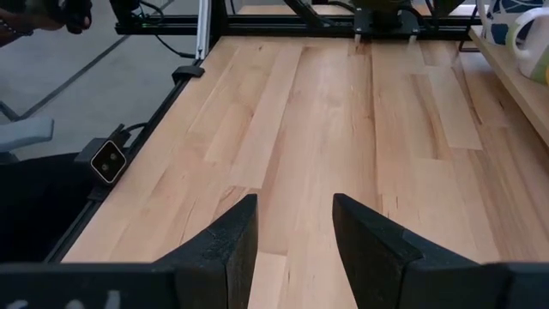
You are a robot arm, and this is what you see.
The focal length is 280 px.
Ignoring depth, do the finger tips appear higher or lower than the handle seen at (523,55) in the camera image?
The finger tips are lower in the camera image.
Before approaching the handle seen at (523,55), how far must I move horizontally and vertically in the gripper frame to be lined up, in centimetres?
The alignment correction needed for the handle seen at (523,55) in the gripper's own frame is 32cm right and 5cm up.
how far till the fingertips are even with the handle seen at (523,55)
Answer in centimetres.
Measured along the approach axis, the fingertips are short of the handle seen at (523,55) by 30cm.
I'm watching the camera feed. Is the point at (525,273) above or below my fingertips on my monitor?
The point at (525,273) appears below the fingertips in the 2D image.
